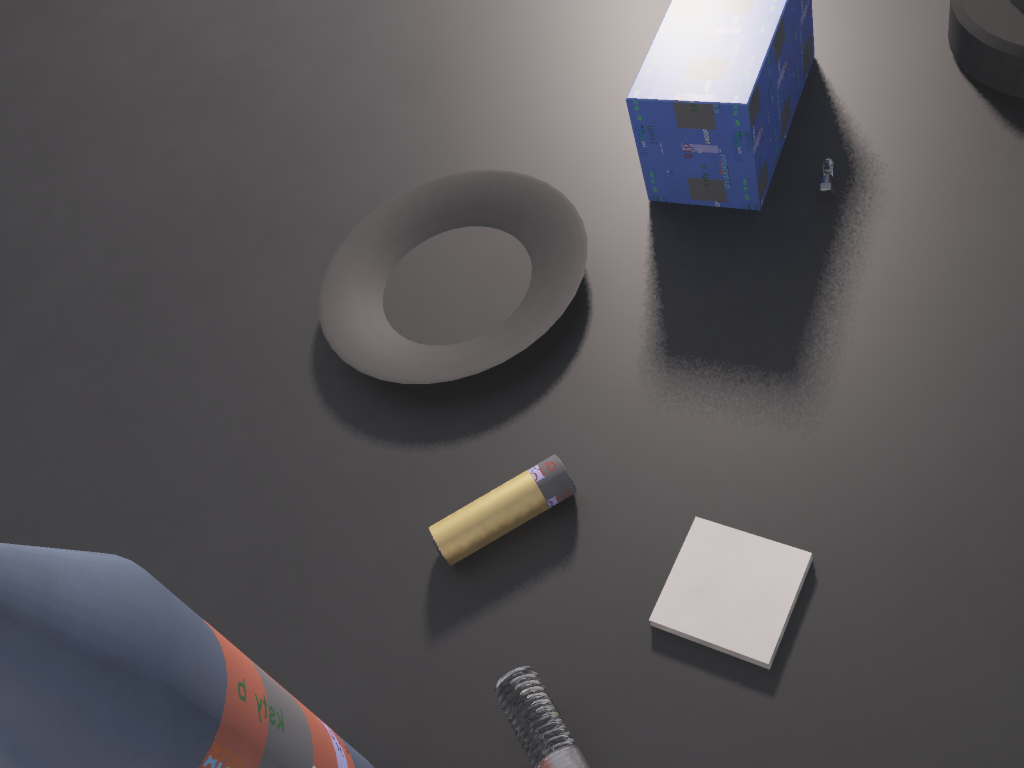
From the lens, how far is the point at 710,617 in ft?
1.516

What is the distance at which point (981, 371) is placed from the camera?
19.84 inches

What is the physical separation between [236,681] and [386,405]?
257 millimetres

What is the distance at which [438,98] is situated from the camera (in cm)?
73.6

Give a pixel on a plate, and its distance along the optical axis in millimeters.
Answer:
(453,276), 626 millimeters

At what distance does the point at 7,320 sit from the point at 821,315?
1.705 ft

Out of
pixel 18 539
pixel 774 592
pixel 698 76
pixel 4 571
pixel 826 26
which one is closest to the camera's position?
pixel 4 571

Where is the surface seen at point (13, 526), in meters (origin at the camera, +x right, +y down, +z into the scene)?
(-0.280, 0.080, 0.607)

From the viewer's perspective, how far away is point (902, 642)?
0.441 meters

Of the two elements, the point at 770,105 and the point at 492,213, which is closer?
the point at 770,105

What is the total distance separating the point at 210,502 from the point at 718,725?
0.292 m

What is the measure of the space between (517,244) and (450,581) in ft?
0.693

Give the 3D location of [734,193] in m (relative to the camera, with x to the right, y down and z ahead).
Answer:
(0.122, -0.105, 0.594)

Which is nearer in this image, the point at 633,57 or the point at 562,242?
the point at 562,242

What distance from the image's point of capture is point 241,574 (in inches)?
21.53

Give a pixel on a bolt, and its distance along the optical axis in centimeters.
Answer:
(537, 720), 42.8 centimeters

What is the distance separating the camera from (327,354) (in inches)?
24.47

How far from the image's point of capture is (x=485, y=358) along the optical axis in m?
0.569

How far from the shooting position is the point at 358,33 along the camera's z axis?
808 millimetres
